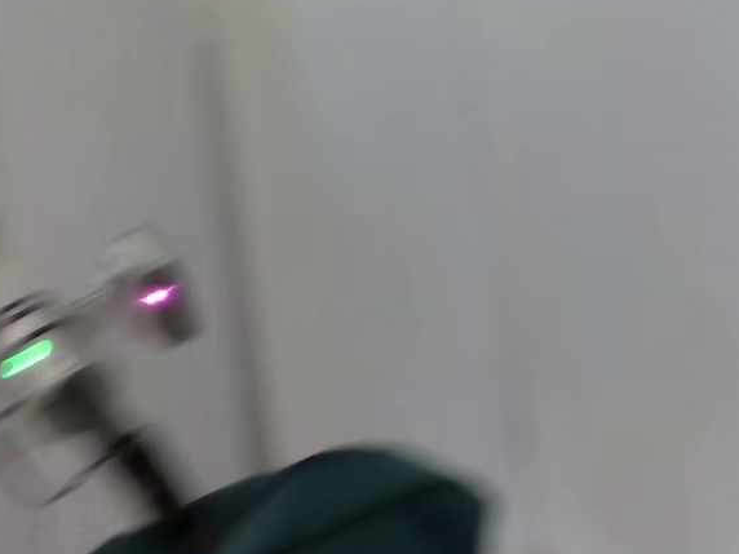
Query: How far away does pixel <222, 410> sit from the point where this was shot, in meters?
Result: 1.318 m
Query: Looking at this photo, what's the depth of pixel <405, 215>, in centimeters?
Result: 80.5 cm
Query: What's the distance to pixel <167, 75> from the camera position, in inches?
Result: 47.3 in
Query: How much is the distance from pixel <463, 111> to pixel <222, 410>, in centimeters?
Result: 79.2 cm
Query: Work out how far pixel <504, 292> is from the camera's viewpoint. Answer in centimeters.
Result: 69.5 cm
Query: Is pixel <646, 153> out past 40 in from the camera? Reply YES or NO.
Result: NO
